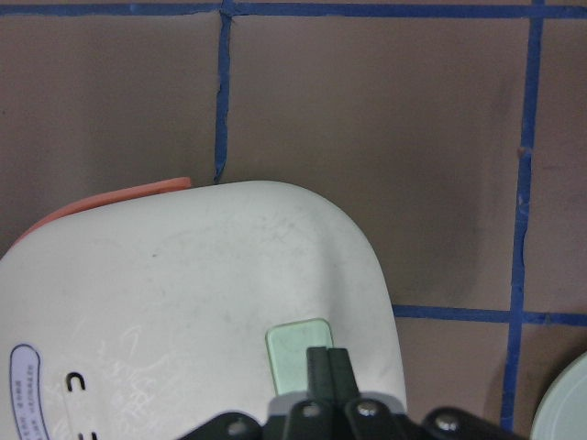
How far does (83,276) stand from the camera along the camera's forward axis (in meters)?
0.17

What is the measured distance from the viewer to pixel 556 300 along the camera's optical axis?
337mm

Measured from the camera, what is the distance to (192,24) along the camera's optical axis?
0.35 m

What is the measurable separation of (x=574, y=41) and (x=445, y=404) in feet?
1.00

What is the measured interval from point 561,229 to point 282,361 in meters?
0.28

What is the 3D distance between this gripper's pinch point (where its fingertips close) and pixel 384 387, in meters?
0.03

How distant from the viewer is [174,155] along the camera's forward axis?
1.164 feet

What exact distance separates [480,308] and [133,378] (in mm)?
275

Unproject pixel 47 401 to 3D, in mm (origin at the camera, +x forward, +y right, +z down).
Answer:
(173, -103, 76)

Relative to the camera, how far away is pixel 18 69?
0.36 metres

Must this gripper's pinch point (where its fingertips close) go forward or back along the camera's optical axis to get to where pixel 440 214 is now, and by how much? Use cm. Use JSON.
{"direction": "forward", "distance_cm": 18.1}

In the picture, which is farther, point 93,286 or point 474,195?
point 474,195

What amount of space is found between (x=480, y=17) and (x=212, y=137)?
0.23m

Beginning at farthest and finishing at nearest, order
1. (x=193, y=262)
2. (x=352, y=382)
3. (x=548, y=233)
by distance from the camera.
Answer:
(x=548, y=233) > (x=193, y=262) > (x=352, y=382)

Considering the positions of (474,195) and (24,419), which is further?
(474,195)

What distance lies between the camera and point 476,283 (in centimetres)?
34.1

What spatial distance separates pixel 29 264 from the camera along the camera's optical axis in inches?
6.92

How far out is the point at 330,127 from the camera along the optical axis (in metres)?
0.34

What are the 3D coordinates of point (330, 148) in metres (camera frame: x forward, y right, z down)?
(0.344, 0.026, -0.056)

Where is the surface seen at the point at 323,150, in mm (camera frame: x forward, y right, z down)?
(345, 20, -54)

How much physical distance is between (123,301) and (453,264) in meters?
0.26

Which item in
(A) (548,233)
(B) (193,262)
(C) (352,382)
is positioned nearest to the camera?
(C) (352,382)

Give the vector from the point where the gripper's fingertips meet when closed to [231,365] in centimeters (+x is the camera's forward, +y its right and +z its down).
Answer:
(0.6, -3.7, -0.2)

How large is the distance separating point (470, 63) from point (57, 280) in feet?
1.04

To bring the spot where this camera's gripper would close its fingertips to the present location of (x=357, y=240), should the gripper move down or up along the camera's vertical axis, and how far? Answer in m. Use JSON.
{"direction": "up", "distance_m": 0.050}

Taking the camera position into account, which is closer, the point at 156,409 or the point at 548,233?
the point at 156,409

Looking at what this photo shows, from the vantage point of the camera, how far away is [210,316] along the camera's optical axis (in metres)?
0.17
